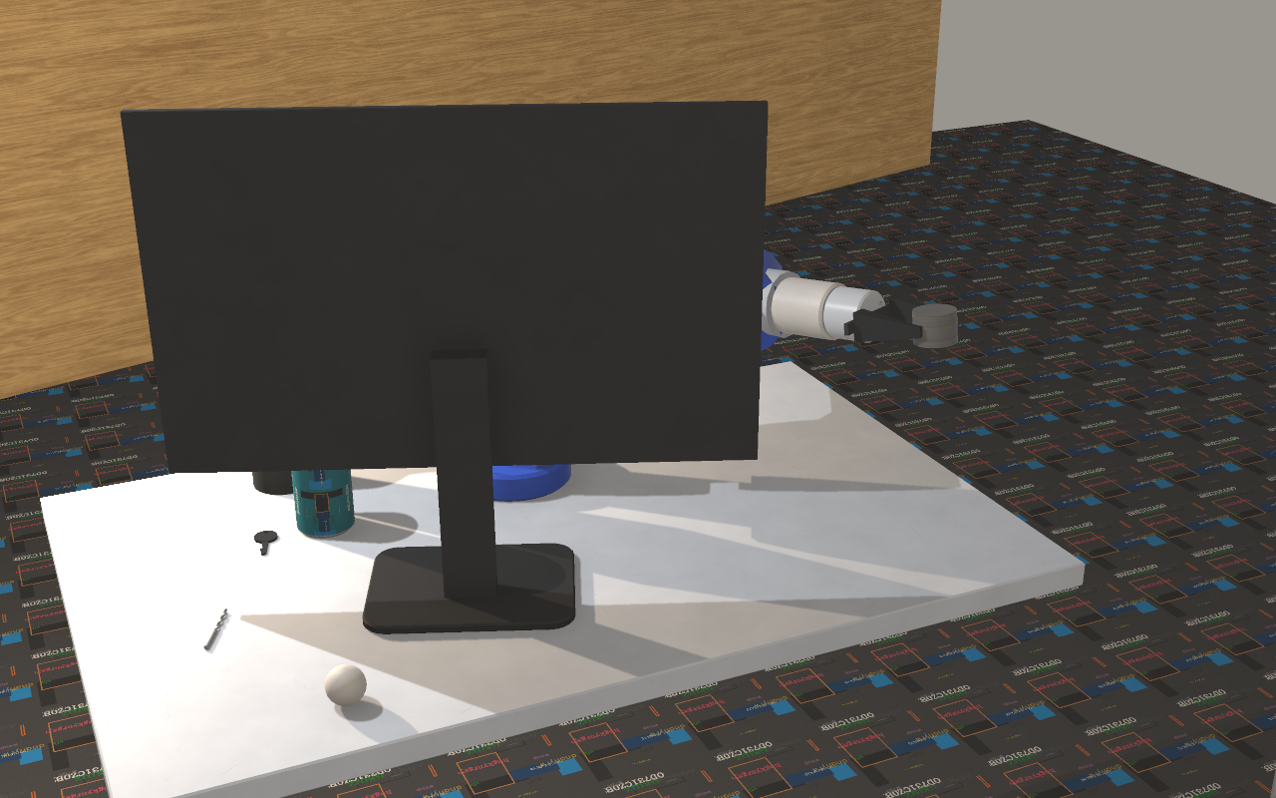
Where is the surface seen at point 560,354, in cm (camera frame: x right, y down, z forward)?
(-7.8, -4.5, 157.7)

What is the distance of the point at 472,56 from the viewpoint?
5194 mm

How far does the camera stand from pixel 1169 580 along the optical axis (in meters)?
3.563

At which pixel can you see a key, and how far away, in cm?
(265, 540), 178.3 cm

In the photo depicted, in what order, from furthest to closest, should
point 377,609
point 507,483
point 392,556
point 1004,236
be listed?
point 1004,236
point 507,483
point 392,556
point 377,609

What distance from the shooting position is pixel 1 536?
3.771m

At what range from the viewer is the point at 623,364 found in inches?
62.39

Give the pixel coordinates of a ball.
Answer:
(345, 684)

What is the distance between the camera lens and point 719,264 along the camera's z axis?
1548mm

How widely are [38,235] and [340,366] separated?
323.5cm

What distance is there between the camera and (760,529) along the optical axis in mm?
1810

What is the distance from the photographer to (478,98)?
5.260 m

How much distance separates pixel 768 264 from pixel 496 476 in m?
0.445

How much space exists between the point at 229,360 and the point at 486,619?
0.368 meters

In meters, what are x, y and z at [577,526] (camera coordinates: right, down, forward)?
(-0.070, 0.147, 1.818)

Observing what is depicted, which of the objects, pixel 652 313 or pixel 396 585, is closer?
pixel 652 313

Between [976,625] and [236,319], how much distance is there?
7.315 feet

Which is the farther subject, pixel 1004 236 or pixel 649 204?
pixel 1004 236

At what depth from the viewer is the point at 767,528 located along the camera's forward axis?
1.812 metres
